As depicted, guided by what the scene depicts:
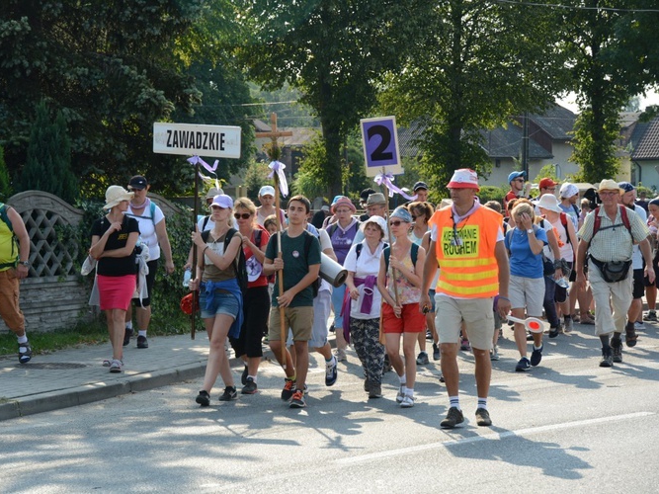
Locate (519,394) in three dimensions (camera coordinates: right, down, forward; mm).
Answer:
(1779, 1385, 10052)

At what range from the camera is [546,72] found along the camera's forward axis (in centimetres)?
4461

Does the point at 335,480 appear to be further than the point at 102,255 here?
No

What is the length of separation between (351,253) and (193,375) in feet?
7.81

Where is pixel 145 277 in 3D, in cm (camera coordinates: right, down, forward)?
(-229, 38, 1332)

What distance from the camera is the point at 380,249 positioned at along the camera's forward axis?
1052 centimetres

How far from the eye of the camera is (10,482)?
673 cm

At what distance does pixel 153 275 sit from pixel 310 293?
441 centimetres

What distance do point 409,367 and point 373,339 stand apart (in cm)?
71

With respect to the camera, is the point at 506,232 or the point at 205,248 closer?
the point at 205,248

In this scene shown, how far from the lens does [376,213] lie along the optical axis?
12.2 m

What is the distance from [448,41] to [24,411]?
114ft

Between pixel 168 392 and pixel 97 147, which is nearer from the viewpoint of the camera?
pixel 168 392

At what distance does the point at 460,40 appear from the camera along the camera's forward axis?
148ft

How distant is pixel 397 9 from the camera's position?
37.1m

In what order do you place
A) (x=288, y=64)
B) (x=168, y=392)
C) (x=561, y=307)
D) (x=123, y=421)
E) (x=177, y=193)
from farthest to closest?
(x=288, y=64) → (x=177, y=193) → (x=561, y=307) → (x=168, y=392) → (x=123, y=421)

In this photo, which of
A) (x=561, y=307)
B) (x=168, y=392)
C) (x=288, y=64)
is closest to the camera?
(x=168, y=392)

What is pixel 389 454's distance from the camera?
7.37 m

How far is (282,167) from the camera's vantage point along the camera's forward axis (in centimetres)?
1052

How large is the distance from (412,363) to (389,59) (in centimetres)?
2968

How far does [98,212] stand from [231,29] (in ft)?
96.0

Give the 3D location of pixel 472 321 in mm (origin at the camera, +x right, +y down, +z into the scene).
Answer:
(1131, 589, 8459)

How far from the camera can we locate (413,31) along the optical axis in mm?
37474
